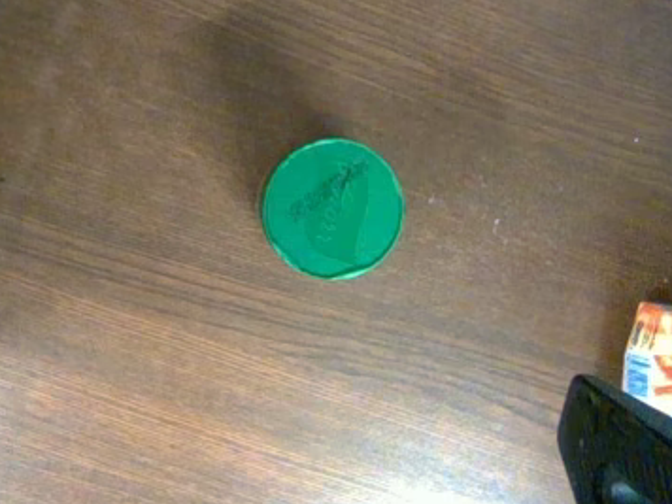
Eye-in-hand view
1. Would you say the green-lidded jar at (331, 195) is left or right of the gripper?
The green-lidded jar at (331, 195)? right.
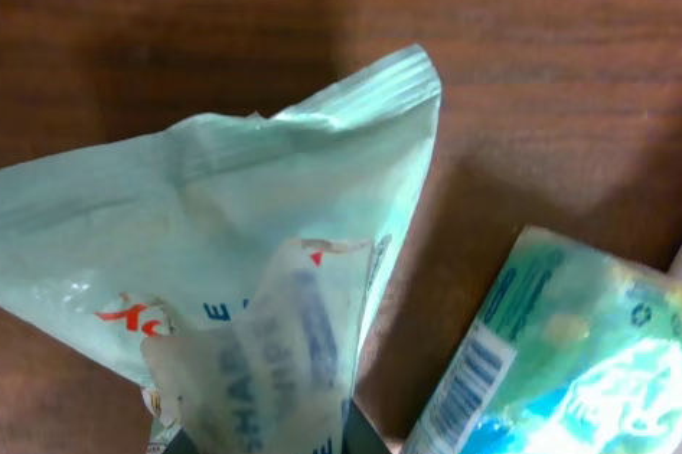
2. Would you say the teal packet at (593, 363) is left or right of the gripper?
The teal packet at (593, 363)? right.
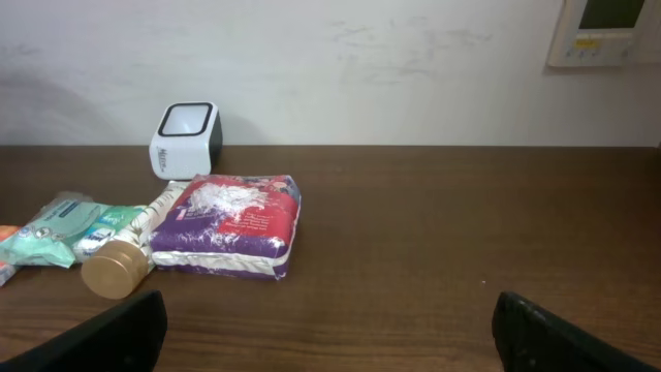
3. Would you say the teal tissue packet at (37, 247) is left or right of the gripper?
The teal tissue packet at (37, 247)? left.
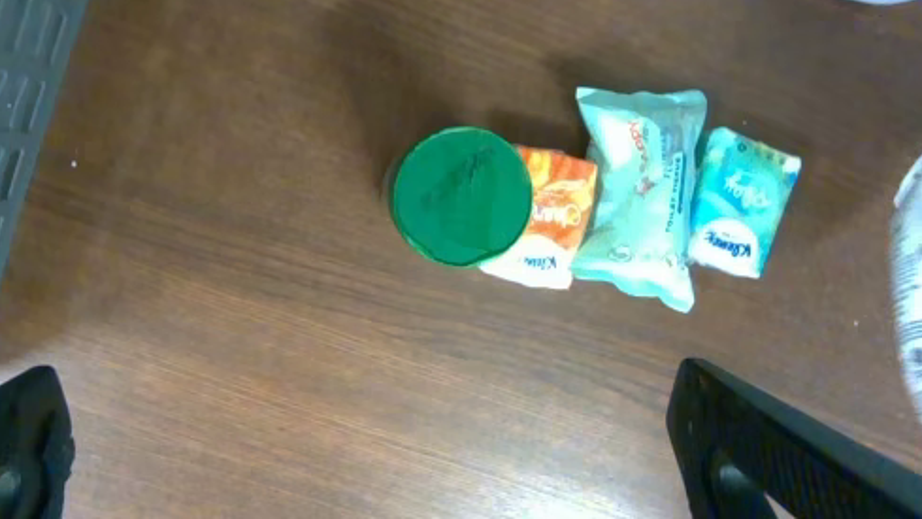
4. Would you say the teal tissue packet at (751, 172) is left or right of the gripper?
The teal tissue packet at (751, 172)? right.
